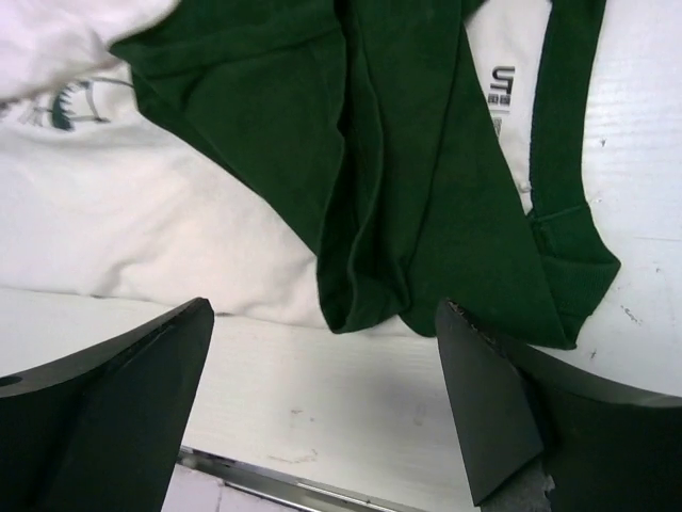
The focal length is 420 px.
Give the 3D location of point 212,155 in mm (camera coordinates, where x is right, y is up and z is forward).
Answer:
(-80, 67, 260)

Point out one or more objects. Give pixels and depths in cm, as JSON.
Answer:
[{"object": "label", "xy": [501, 86], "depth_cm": 20.6}]

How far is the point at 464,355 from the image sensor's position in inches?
4.66

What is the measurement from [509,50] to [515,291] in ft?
0.39

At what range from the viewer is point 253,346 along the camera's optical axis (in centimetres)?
26.7

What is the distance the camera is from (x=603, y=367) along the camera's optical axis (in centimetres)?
20.2

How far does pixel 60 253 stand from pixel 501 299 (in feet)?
1.03

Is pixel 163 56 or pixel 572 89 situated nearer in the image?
pixel 572 89

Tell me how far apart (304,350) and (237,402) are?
0.207ft

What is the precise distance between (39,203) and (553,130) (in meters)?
0.35

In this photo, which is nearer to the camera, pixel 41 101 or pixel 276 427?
pixel 276 427

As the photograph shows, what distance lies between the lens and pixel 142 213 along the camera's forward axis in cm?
28.6

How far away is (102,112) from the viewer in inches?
11.44

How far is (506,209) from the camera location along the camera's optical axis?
8.05 inches

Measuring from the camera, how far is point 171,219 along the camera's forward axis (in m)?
0.28

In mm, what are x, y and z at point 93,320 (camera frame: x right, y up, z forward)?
(-186, -43, 310)

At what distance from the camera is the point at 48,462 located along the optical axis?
6.7 centimetres

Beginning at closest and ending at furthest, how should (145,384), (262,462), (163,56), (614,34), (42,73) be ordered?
(145,384) → (614,34) → (163,56) → (262,462) → (42,73)
